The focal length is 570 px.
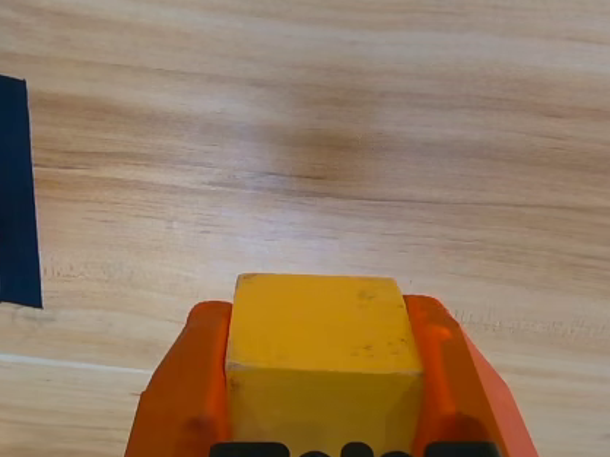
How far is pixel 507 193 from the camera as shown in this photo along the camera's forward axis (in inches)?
9.53

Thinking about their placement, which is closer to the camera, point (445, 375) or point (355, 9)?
point (445, 375)

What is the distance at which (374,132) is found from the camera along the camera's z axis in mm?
236

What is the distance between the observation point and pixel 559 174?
239mm

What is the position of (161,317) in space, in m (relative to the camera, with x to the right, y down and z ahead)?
(-0.067, 0.042, 0.264)

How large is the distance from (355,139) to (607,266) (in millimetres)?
125

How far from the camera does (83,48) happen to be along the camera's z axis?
0.228 m

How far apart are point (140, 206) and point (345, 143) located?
0.298 ft

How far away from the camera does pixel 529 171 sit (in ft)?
0.785

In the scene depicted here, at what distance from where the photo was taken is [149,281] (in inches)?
10.15

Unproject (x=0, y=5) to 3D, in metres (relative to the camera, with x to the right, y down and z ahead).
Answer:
(-0.116, -0.085, 0.224)

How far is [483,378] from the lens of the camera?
0.357 ft

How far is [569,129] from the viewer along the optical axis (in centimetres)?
23.3

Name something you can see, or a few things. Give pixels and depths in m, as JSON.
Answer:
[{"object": "yellow cube", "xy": [324, 348], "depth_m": 0.119}, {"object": "tape square", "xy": [8, 187], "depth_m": 0.246}]

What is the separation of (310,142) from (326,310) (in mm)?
119

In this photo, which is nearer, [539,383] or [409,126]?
[409,126]

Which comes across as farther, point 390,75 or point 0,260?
point 0,260
